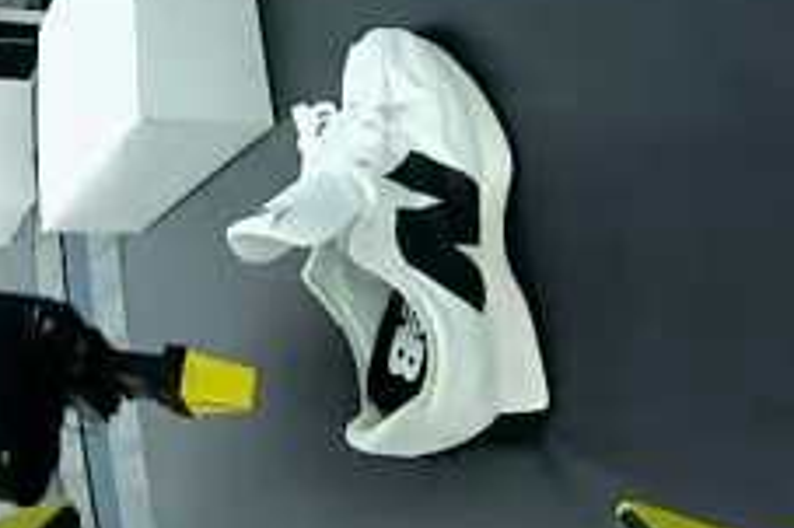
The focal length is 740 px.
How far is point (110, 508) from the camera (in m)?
1.195
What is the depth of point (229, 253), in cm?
77.6
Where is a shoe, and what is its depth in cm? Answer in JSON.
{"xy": [393, 211], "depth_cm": 43.3}
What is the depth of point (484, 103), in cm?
46.7
